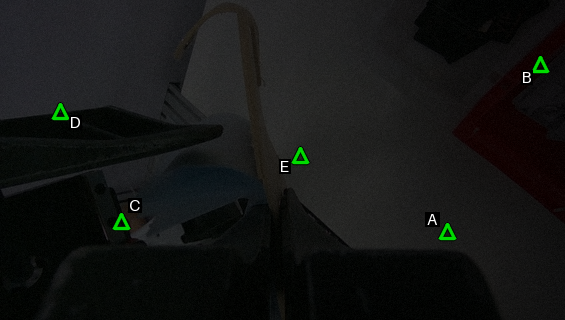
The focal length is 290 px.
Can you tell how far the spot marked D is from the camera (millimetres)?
Approx. 496 mm.

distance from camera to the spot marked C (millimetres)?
Approx. 168 mm.

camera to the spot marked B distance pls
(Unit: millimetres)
Approx. 206 mm.

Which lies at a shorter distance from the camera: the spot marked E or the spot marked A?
The spot marked A.

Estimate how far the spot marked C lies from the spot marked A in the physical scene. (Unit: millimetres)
Approx. 327 mm.

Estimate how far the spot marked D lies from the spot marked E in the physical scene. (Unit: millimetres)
Approx. 424 mm.

